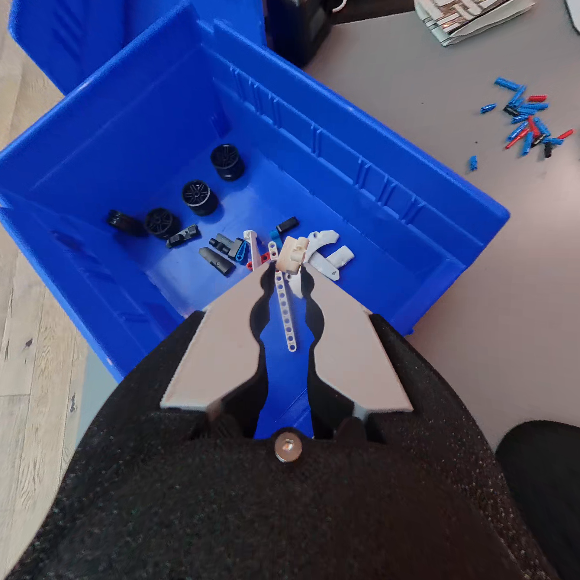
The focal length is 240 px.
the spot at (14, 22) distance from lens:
20.4 centimetres
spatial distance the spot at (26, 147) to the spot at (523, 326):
42.1 centimetres
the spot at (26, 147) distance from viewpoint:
18.0 centimetres
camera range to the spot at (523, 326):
21.1 centimetres
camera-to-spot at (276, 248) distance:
24.0 centimetres
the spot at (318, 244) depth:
23.2 centimetres
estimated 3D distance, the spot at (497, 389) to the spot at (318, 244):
19.5 centimetres
